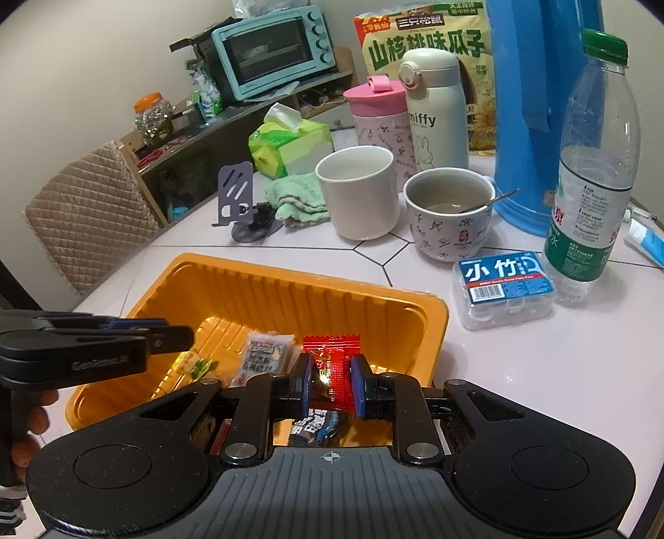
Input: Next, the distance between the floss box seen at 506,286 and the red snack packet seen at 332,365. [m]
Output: 0.167 m.
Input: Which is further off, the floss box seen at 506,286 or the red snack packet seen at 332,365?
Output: The floss box.
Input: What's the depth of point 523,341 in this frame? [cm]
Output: 21.9 cm.
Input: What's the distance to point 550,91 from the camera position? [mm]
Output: 165 mm.
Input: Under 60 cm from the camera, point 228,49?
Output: Nope.
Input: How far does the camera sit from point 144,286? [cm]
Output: 41.2 cm.
